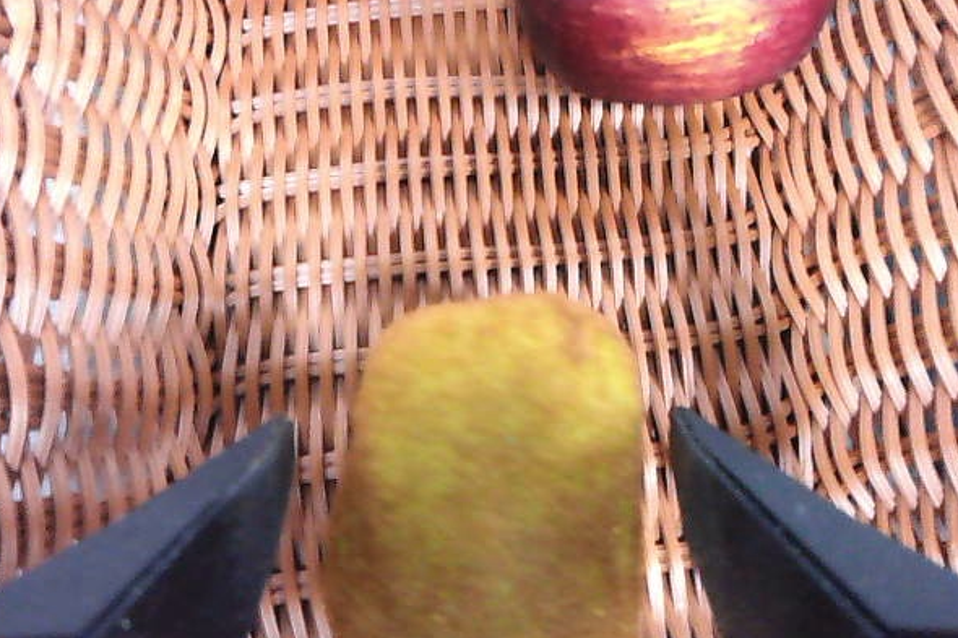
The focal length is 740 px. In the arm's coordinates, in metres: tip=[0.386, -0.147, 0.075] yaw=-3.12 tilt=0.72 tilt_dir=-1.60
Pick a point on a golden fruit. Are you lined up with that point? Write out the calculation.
Golden fruit: pixel (491, 476)
Where the gripper would land, going straight down: (490, 433)
Offset right in the image ~ 0.000 m
Offset up in the image ~ -0.008 m
Image right, in the arm's axes = (cos(yaw), sin(yaw)) = (cos(-3.12), sin(-3.12)) = (-1.000, -0.022)
Image up, in the arm's axes = (-sin(yaw), cos(yaw)) = (0.022, -1.000)
Move = offset right * image right + offset up * image up = 0.000 * (-1.000, -0.022) + (-0.008) * (0.022, -1.000) = (0.000, 0.008) m
Target = tip + move = (0.386, -0.147) + (0.000, 0.008) = (0.386, -0.139) m
Distance to move = sqrt(0.000**2 + 0.008**2) = 0.008 m
Lined up (within 0.02 m)? 0.008 < 0.02, so yes
